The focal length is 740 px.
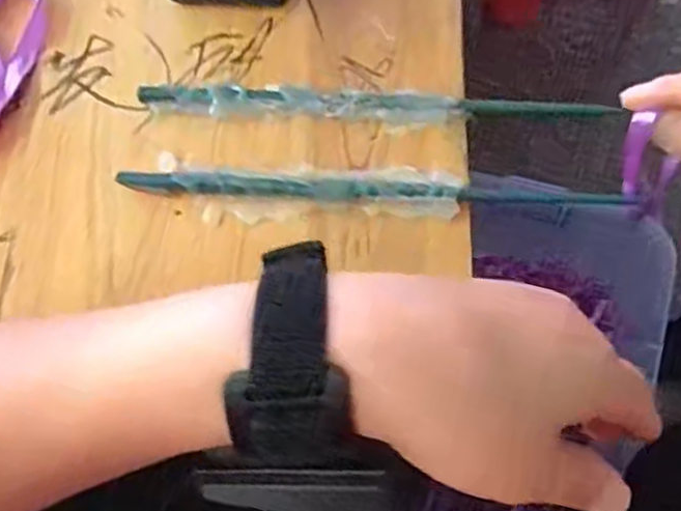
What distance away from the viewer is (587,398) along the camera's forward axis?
0.795ft

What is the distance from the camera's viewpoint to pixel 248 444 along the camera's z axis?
208 mm

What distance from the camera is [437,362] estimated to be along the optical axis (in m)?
0.208

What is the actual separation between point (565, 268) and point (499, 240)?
8.8 centimetres

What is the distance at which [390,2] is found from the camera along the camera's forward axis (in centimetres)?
39.4

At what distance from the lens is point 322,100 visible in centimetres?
35.8

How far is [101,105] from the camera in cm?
36.9

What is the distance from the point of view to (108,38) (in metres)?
0.388

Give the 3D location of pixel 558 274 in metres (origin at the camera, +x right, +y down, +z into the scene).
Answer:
(0.270, 0.024, 0.897)

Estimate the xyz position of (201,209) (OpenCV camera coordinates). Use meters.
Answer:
(-0.062, -0.020, 0.339)

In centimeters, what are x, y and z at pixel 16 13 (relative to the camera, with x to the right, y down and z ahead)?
(-16.0, -11.9, 39.0)

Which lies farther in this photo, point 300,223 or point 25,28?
point 25,28

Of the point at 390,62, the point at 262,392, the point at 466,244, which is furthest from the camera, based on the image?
the point at 390,62

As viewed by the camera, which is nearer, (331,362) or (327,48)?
(331,362)

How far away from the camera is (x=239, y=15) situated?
1.288 feet

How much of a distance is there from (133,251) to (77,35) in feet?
0.418

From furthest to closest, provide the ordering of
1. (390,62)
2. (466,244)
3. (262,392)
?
(390,62)
(466,244)
(262,392)

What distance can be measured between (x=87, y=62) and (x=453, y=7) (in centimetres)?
18.6

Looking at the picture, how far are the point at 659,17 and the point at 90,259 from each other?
4.171ft

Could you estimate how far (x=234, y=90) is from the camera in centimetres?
35.9

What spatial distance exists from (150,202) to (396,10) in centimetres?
16.1

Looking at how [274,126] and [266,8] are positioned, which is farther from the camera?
[266,8]

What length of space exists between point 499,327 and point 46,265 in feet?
0.697
